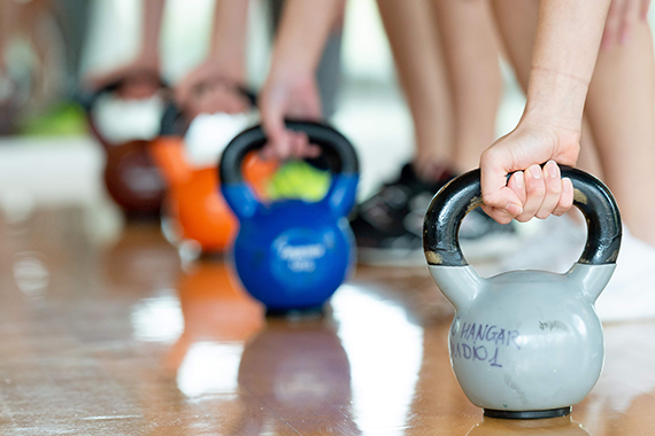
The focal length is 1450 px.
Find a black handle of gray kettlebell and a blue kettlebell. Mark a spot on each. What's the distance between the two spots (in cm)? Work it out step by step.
Black handle of gray kettlebell: at (471, 199), depth ~ 135.5 cm
Blue kettlebell: at (293, 227), depth ~ 176.5 cm
Difference across the image ~ 17.9 cm
Depth difference = 176.5 - 135.5 = 41.0 cm
Distance = sqrt(difference across the image**2 + depth difference**2) = sqrt(17.9**2 + 41.0**2) = 44.7 cm
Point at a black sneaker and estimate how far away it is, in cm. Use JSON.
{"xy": [405, 225], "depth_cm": 218.0}
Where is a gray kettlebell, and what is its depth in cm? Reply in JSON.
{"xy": [524, 309], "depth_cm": 135.7}
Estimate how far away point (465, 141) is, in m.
2.241
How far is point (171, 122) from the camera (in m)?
2.679
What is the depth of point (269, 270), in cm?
175.7
